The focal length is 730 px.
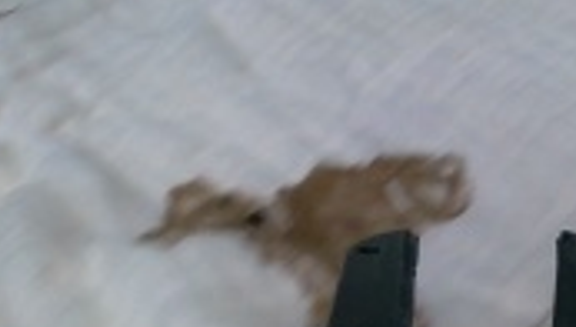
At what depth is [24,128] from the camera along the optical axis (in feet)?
0.722

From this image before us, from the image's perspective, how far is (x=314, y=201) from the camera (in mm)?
185

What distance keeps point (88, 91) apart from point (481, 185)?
118 mm

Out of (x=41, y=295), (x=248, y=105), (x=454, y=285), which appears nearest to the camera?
(x=454, y=285)

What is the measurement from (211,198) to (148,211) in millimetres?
16

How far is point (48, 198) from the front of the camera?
7.98 inches

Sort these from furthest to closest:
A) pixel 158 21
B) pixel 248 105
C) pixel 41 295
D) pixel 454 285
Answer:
pixel 158 21 → pixel 248 105 → pixel 41 295 → pixel 454 285

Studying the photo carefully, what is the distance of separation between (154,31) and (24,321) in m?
0.097

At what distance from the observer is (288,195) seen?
18.8 centimetres

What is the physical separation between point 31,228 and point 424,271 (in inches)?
4.00

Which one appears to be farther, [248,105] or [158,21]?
[158,21]

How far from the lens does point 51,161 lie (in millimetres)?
210

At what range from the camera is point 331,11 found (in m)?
0.227

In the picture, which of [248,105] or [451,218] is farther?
[248,105]

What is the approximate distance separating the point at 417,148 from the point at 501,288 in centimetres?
4.6

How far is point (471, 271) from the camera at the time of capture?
0.537 ft

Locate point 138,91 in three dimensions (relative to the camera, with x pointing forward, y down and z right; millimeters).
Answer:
(221, -20, -42)

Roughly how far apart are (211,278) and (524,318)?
0.074 metres

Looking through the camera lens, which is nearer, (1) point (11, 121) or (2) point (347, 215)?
(2) point (347, 215)

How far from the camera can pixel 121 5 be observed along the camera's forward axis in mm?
247

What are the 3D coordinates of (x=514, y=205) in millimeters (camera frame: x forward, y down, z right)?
(172, 10, 56)

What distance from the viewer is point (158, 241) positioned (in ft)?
0.612

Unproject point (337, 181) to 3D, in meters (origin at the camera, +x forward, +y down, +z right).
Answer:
(0.187, 0.005, 0.013)
